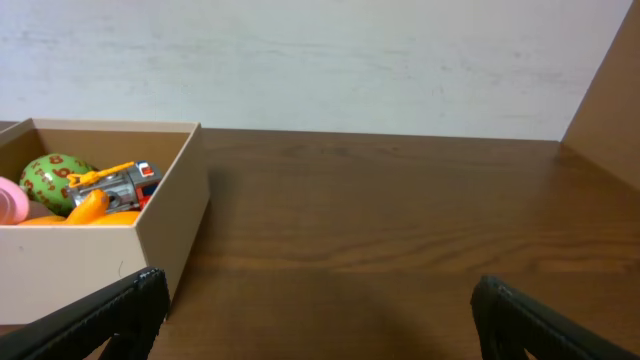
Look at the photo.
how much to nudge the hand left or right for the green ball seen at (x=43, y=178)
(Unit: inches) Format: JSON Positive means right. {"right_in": -10.9}
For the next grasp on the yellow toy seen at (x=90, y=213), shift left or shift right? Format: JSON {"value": "left"}
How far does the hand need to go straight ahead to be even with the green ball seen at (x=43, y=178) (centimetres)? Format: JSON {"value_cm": 22.1}
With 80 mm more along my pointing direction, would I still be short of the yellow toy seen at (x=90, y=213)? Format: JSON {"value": true}
